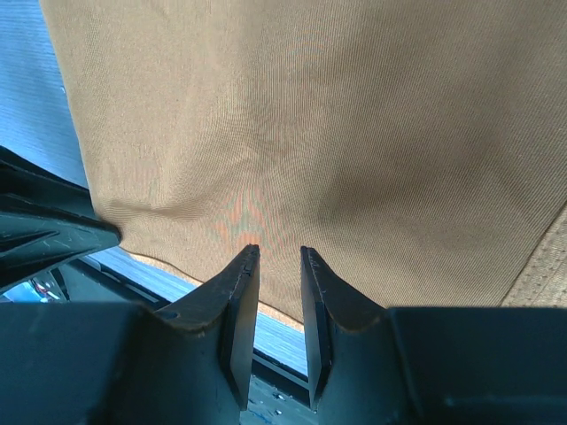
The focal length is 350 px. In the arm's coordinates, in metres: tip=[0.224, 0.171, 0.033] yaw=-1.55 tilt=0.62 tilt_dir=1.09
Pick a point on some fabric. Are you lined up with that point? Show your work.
Fabric: pixel (384, 135)
Where the gripper would land, going straight down: (303, 228)
Error right in the image ~ 0.031 m
Error up in the image ~ 0.053 m
Image right, in the arm's axes = (cos(yaw), sin(yaw)) = (cos(-1.55), sin(-1.55)) = (0.021, -1.000)
Image up, in the arm's axes = (-sin(yaw), cos(yaw)) = (1.000, 0.021)
Move = error right * image right + error up * image up = 0.031 * (0.021, -1.000) + 0.053 * (1.000, 0.021) = (0.054, -0.030) m
New position = tip + move = (0.224, 0.171) + (0.054, -0.030) = (0.278, 0.141) m
Length of the move = sqrt(0.054**2 + (-0.030)**2) = 0.062 m
Lined up (within 0.02 m)? 0.062 >= 0.02, so no
